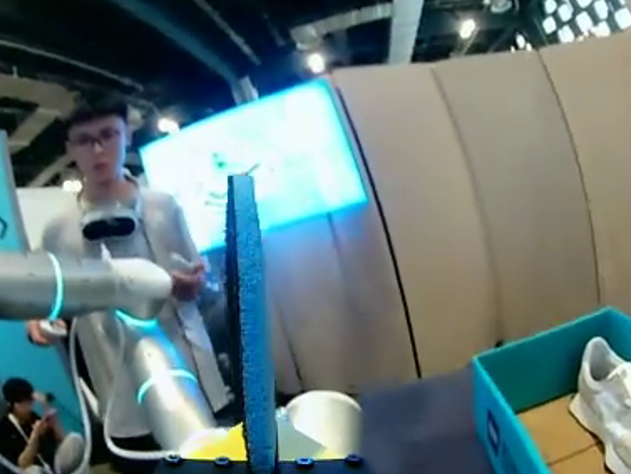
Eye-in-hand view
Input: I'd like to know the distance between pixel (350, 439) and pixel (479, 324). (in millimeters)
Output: 1893 mm.
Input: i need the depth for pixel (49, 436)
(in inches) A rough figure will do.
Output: 55 in.
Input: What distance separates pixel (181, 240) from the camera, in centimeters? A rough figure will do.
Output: 103 cm.
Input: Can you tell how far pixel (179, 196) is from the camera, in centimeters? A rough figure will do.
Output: 170 cm.
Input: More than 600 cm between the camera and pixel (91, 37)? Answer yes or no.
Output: No.
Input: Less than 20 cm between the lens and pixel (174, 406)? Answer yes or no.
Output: No.
